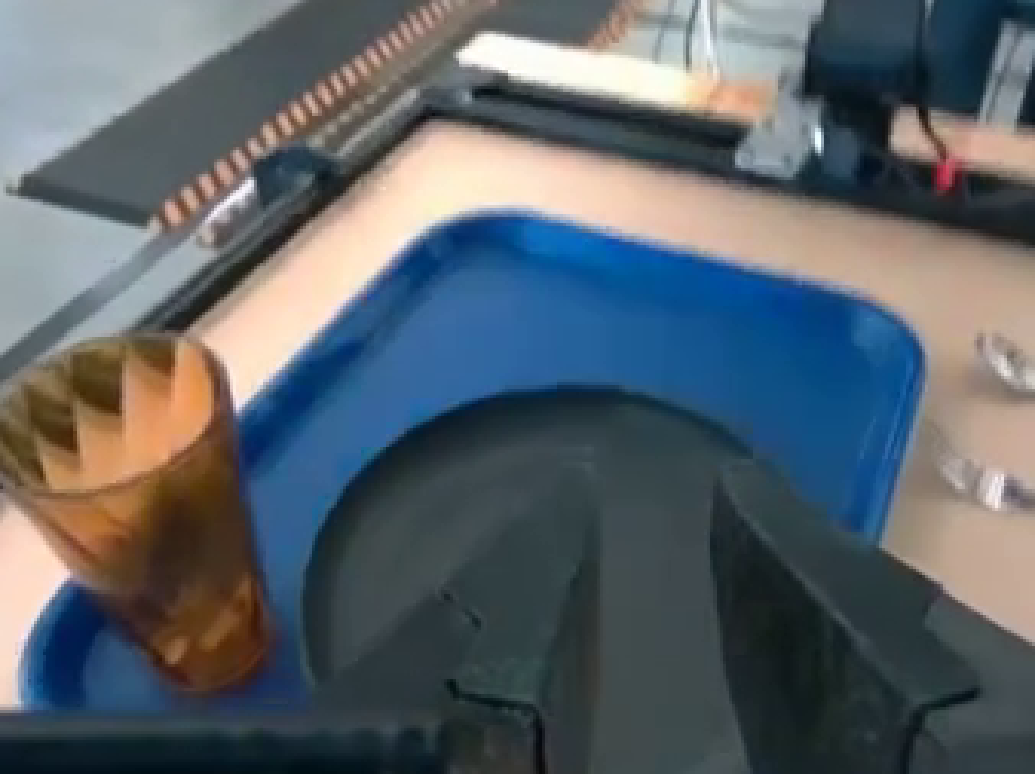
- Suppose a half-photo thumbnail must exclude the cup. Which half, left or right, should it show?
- Right
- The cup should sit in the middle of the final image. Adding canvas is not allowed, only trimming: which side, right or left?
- Right
